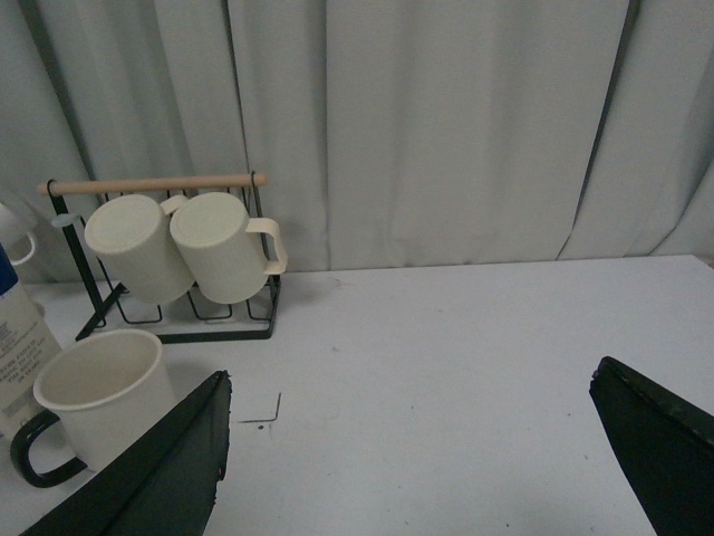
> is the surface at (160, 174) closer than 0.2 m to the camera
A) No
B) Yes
A
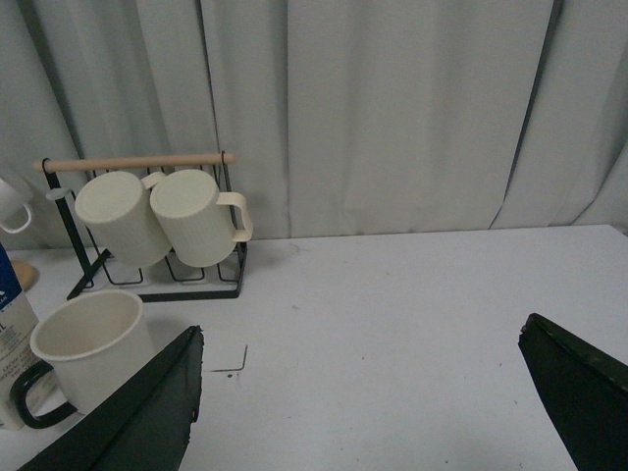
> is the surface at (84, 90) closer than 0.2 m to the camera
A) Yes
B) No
B
